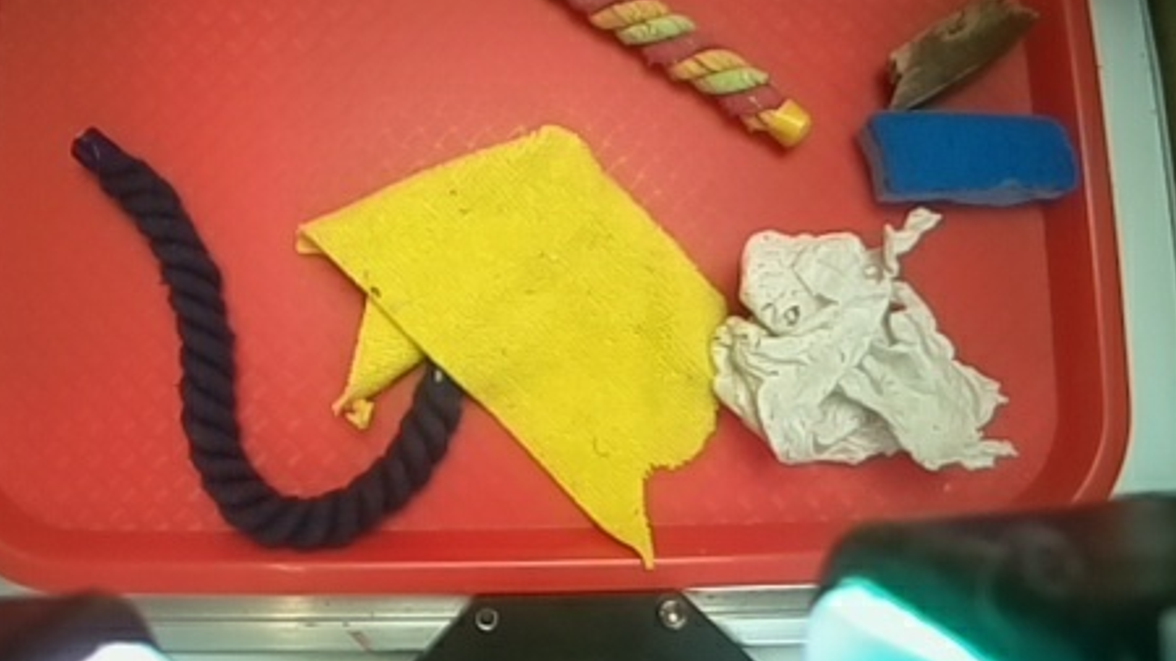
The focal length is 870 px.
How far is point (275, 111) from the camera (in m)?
0.295
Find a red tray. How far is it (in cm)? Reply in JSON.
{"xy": [500, 560], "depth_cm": 27.9}
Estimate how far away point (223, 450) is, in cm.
28.2
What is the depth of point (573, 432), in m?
0.289
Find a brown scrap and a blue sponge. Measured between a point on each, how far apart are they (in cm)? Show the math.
Brown scrap: at (963, 37), depth ≈ 28.0 cm
Blue sponge: at (968, 158), depth ≈ 28.5 cm
Difference in the image plane ≈ 4.0 cm
Depth difference = 28.5 - 28.0 = 0.5 cm
Total distance = sqrt(difference in the image plane^2 + depth difference^2) = sqrt(4.0^2 + 0.5^2) = 4.0 cm
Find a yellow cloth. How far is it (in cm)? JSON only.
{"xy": [537, 306], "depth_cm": 28.8}
